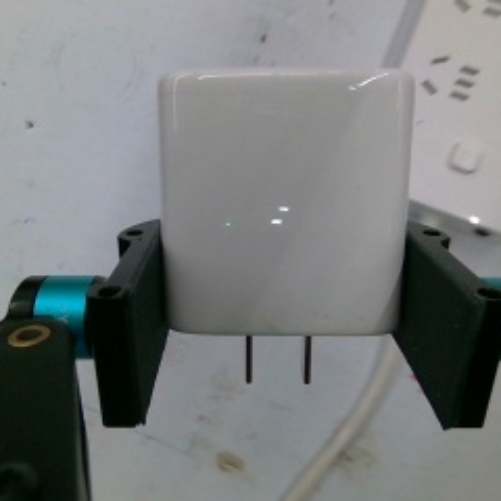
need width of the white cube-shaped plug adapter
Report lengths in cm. 4.8
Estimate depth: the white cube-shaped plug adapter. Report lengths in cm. 8.6
